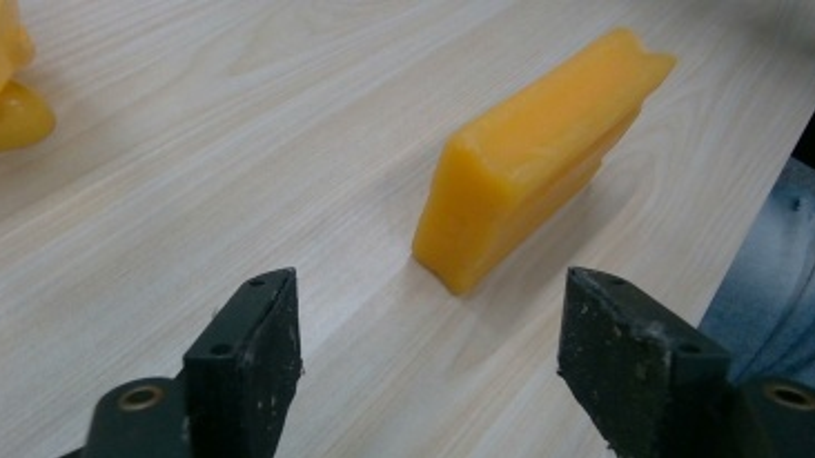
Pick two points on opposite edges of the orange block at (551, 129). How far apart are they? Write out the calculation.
Physical size ≈ 12.8 cm
Edge pixels: (414, 255), (642, 47)
Size in the image = √((642 − 414)² + (255 − 47)²) = 309 px
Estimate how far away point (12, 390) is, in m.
0.157
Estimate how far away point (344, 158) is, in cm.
23.6
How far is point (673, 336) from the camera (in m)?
0.072
